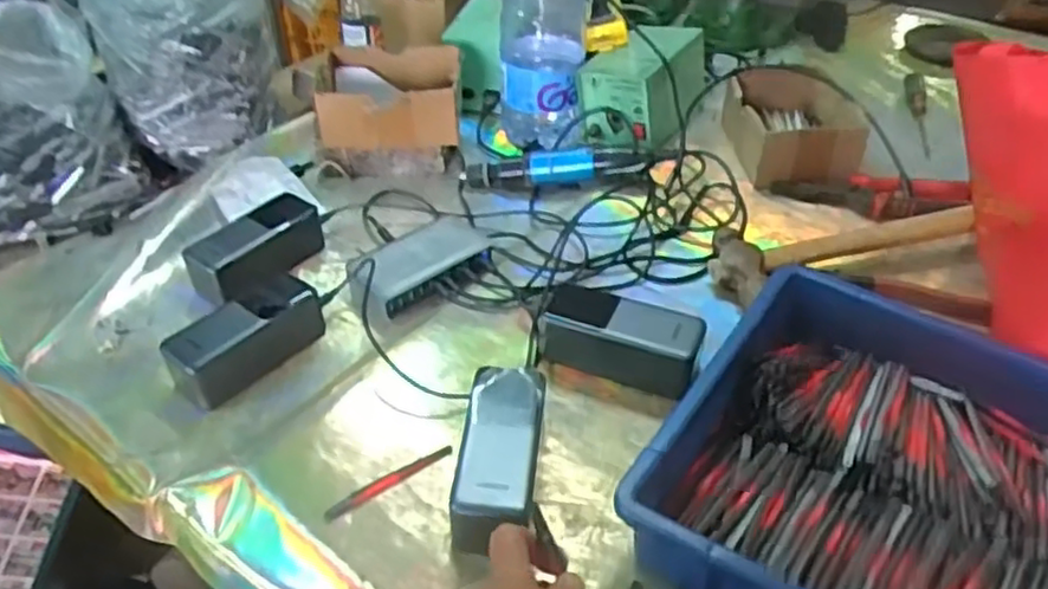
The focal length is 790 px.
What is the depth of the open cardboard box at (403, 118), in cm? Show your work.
Edges: (314, 109), (459, 109)
Real size across the view ≈ 16.8 cm
Apparent size = 459 − 314 = 145 px
Depth = focal length × real size ÷ apparent size = 790 × 16.8 ÷ 145 = 91.5 cm
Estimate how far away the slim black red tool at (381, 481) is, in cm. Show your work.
Edges: (324, 517), (451, 447)
Real size across the view ≈ 10.6 cm
Apparent size = √((451 − 324)² + (517 − 447)²) = 145 px
Depth = focal length × real size ÷ apparent size = 790 × 10.6 ÷ 145 = 57.8 cm
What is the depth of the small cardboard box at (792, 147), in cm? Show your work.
Edges: (722, 127), (870, 127)
Real size across the view ≈ 16.8 cm
Apparent size = 870 − 722 = 148 px
Depth = focal length × real size ÷ apparent size = 790 × 16.8 ÷ 148 = 89.7 cm
